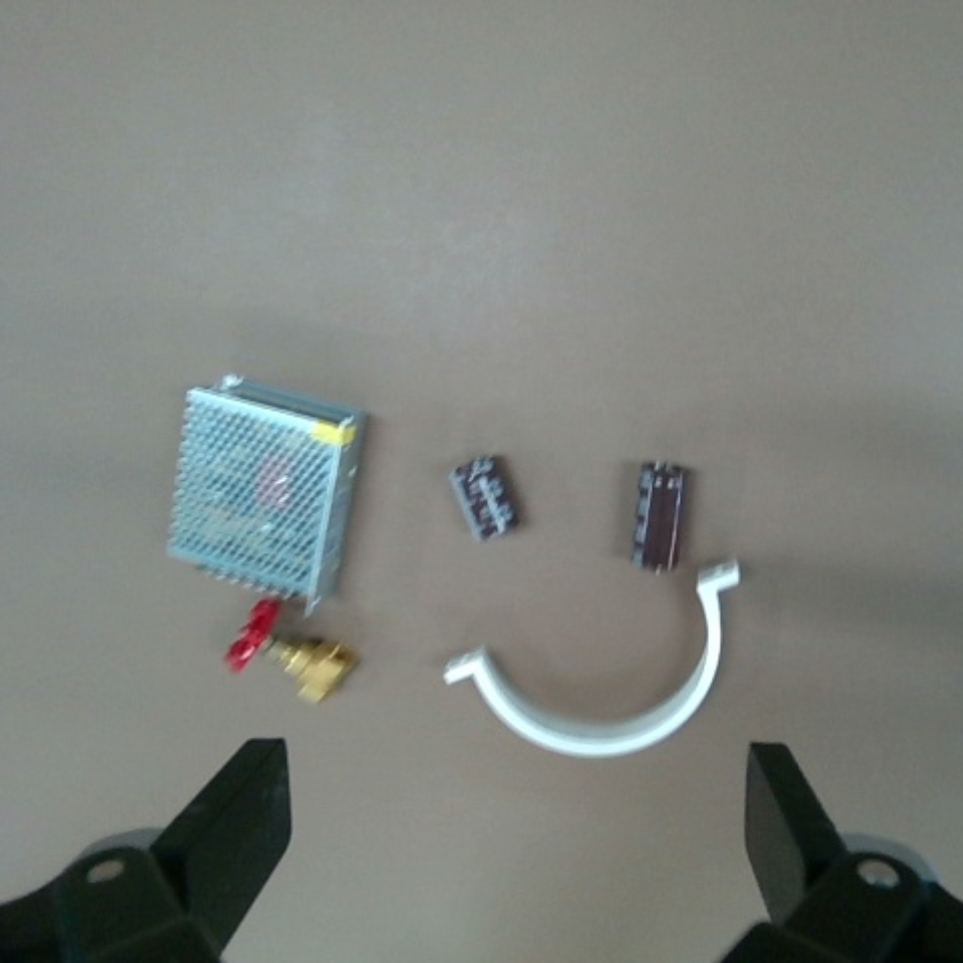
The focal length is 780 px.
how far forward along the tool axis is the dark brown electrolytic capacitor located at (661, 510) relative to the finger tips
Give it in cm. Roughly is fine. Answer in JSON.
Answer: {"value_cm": 31}
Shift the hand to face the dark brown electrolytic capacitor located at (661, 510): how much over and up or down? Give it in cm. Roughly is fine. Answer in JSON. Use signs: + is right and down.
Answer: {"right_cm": 7, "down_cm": -2}
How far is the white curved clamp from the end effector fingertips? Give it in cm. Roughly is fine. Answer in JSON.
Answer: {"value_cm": 36}
